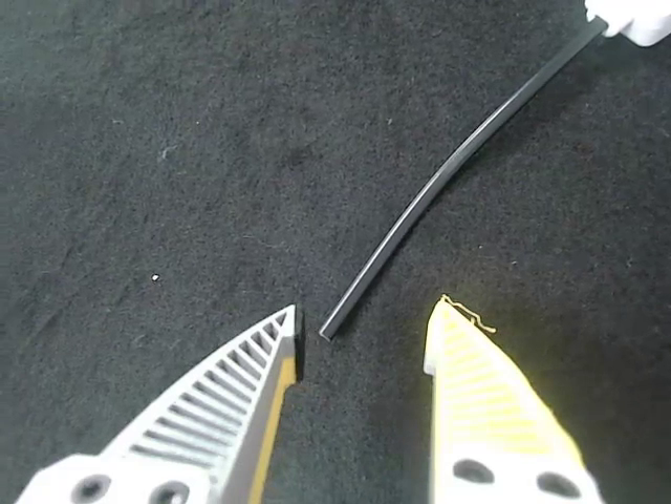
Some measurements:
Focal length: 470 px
Input: How far back from the surface at (566, 402) is the surface at (318, 250) along the optical axis? A rough figure will do.
Output: 34 mm
Input: Estimate the distance between the camera and the surface at (363, 418). A rough figure will do.
Output: 146 mm
Input: depth from camera for the surface at (427, 300)
A rough figure will do.
Output: 150 mm
Input: How far off is the surface at (58, 63) from whoever took this picture? A rough figure will do.
Output: 232 mm
Input: Looking at this photo, what's the depth of the surface at (37, 181)? A rough figure will do.
Output: 213 mm
Input: Find out if the surface at (516, 55) is farther than 100 mm from the camera
Output: yes
Input: Kindly provide the distance between the surface at (516, 55) and the surface at (566, 402). A rough figure will do.
Output: 114 mm
Input: Now find how far the surface at (427, 300) is from the surface at (318, 250). A rough figure will do.
Output: 42 mm
